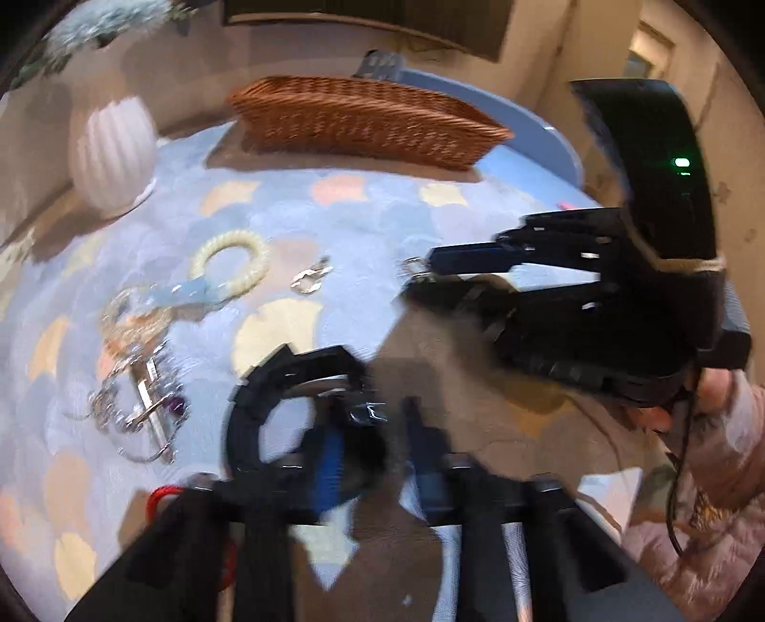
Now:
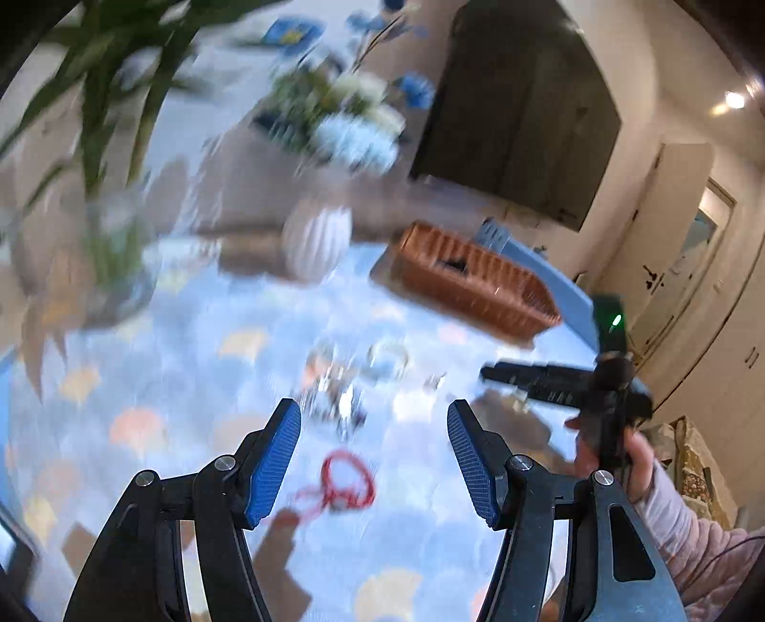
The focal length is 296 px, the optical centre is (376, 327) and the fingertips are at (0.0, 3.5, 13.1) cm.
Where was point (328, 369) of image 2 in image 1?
[129, 335]
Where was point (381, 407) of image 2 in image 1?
[215, 360]
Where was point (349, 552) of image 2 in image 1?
out of view
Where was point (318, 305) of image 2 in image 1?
[129, 236]
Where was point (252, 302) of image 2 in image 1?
[58, 281]
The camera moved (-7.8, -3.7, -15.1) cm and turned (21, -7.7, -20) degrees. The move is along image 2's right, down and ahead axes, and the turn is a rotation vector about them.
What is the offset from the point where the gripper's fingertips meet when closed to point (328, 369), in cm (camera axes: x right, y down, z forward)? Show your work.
In image 1: (129, 335)
Lens distortion: too large to triangulate
Estimated depth ≈ 29.9 cm
Right of the camera ≈ -4.9 cm
Down from the camera ≈ 4.4 cm
Offset = (right, down, depth) - fingertips = (-4.9, 4.4, 29.9) - (0.0, 3.5, 13.1) = (-4.9, 0.9, 16.8) cm
Would the fingertips close on that exact spot? no
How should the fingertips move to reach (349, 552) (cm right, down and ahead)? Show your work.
In image 1: out of view, so can't triangulate
Estimated depth ≈ 16.9 cm
Right of the camera ≈ -2.0 cm
Down from the camera ≈ 16.5 cm
Offset = (right, down, depth) - fingertips = (-2.0, 16.5, 16.9) - (0.0, 3.5, 13.1) = (-2.0, 13.0, 3.8) cm
Would the fingertips close on that exact spot? no
